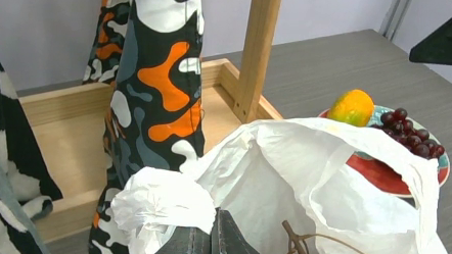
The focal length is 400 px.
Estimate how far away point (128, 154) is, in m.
0.332
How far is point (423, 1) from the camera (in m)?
0.909
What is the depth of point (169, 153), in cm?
31.5
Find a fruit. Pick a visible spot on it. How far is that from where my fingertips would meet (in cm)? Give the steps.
Where the fingertips would meet: pixel (208, 218), depth ~ 14.9 cm
Fruit: pixel (352, 108), depth ~ 62.2 cm
Forward = object depth - fingertip depth = 62.2 - 14.9 = 47.3 cm
Right of the fingertips ~ 21.2 cm
Down from the fingertips ~ -11.3 cm
Distance = sqrt(forward**2 + right**2 + down**2) = sqrt(47.3**2 + 21.2**2 + (-11.3)**2) = 53.1 cm
